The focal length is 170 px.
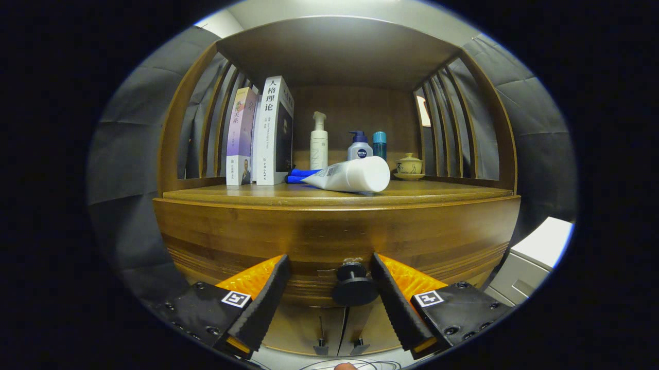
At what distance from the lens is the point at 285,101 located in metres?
0.321

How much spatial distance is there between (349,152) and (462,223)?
11.83 inches

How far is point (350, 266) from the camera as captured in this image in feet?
0.445

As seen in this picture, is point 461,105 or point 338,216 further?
point 461,105

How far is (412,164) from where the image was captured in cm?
39.4

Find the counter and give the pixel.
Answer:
(432,193)

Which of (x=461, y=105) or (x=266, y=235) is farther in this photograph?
(x=461, y=105)

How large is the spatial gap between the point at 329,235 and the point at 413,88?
0.608m

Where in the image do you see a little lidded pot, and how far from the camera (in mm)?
[410,164], 396 mm

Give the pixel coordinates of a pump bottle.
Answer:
(318, 142)

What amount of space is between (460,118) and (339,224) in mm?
399

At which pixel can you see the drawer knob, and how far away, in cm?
(354,285), 11.3 cm

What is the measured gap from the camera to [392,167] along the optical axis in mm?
493

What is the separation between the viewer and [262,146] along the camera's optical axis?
0.910 feet

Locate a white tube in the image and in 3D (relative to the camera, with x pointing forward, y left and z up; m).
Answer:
(354,176), at (0.159, -0.020, 0.017)

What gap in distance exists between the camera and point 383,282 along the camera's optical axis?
10.5cm

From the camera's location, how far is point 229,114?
0.288 meters

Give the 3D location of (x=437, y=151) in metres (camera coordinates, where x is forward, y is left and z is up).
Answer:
(0.389, -0.285, 0.126)

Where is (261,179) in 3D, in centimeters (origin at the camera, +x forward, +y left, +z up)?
(28.4, 13.0, 2.5)

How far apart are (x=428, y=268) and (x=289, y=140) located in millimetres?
412

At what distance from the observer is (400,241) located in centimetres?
14.3

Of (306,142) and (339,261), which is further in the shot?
(306,142)
